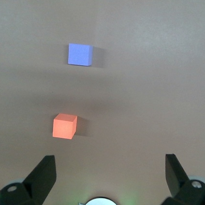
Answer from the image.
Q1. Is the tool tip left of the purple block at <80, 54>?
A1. No

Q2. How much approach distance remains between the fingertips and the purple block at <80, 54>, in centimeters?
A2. 40.5 cm ahead.

